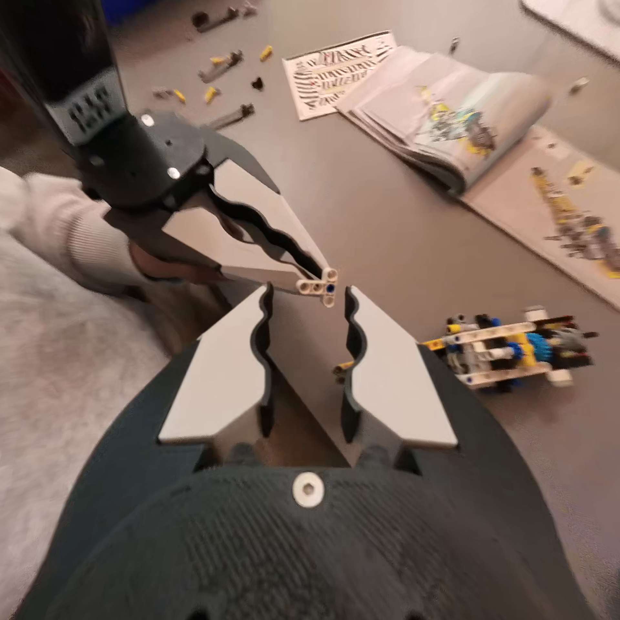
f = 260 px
- Does point (x=509, y=98) sit beyond the 10 centimeters mark from the camera? Return a boolean.
- True
- Distance of point (x=304, y=331) from the lens? (in centimetres) A rough figure will do.
- Approx. 26 centimeters.
- Camera distance of point (x=619, y=584)? (in centimetres) A rough figure will do.
- Approx. 20 centimeters.
